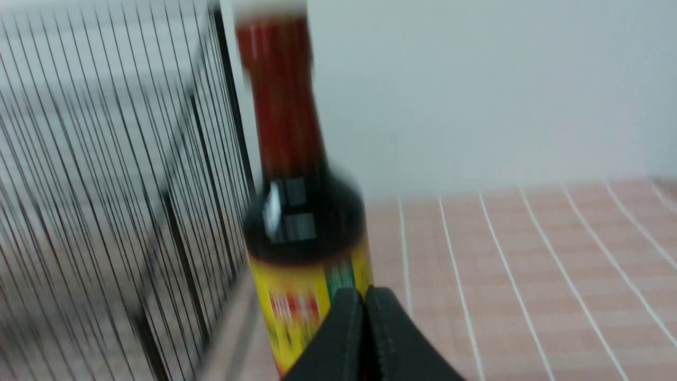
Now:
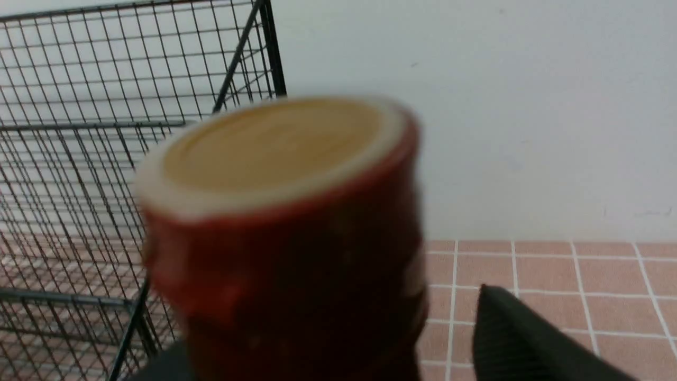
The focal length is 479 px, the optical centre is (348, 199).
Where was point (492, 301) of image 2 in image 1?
on the gripper
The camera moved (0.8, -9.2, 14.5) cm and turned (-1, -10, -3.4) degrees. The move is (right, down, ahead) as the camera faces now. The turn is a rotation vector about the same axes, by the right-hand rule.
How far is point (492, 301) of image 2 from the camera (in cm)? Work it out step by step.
Match in image 1: it moves with the camera, so can't triangulate
Estimated depth ≈ 10.5 cm
